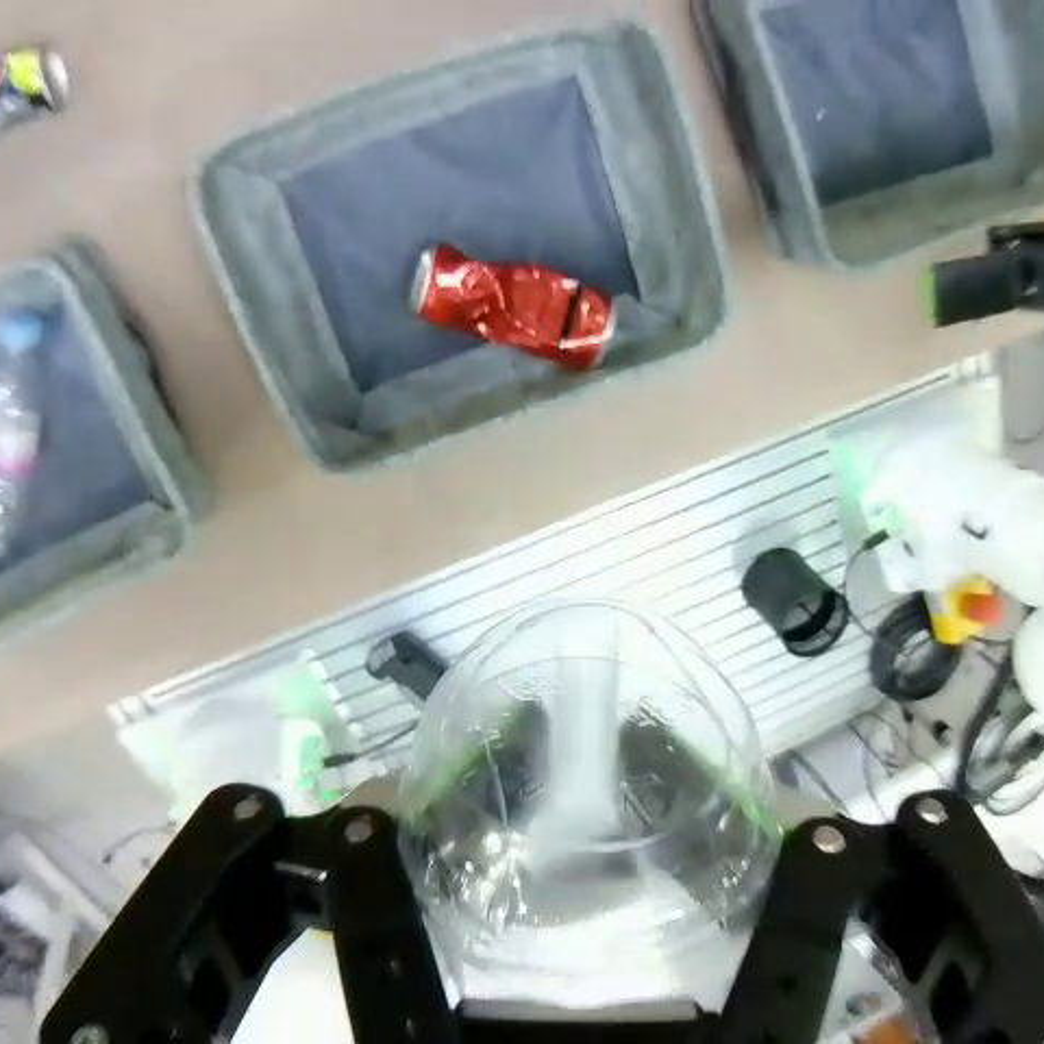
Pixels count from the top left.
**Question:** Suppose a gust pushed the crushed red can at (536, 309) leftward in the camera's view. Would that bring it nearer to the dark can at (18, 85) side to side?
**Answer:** Yes

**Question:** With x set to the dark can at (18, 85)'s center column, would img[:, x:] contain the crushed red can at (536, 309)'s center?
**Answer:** Yes

